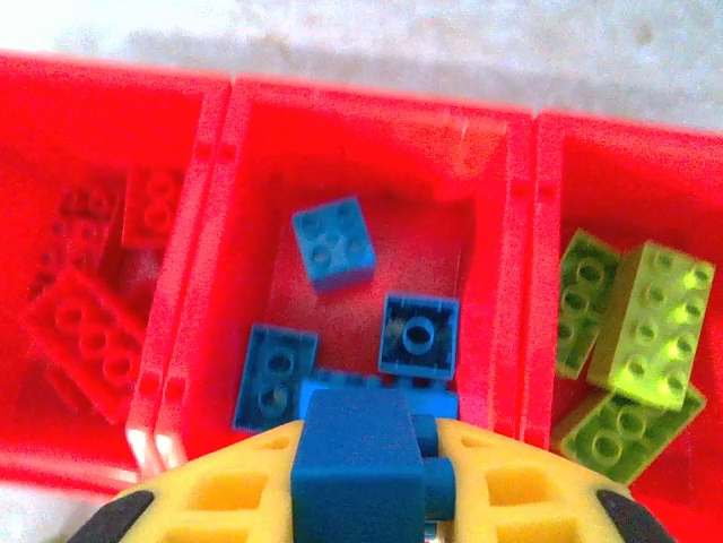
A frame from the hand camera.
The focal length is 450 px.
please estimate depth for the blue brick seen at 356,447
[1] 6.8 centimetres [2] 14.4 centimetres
[1] 6.8 centimetres
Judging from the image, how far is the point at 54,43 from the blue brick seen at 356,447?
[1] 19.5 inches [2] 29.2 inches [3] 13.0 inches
[3] 13.0 inches
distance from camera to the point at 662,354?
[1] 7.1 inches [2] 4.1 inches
[1] 7.1 inches
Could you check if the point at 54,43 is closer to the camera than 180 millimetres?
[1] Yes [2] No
[2] No
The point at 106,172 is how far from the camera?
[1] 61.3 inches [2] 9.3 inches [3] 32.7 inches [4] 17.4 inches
[2] 9.3 inches
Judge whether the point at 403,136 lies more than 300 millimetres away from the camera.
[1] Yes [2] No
[2] No
